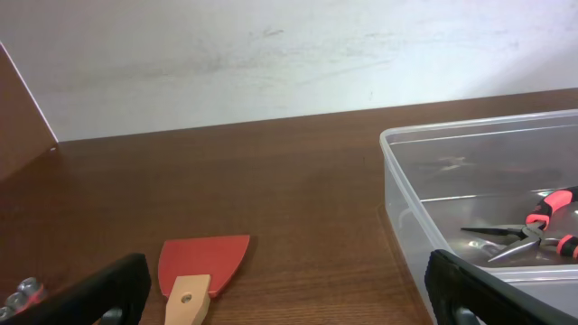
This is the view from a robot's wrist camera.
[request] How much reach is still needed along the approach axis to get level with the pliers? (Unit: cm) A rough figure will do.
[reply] 15 cm
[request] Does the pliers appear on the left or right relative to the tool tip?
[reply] Right
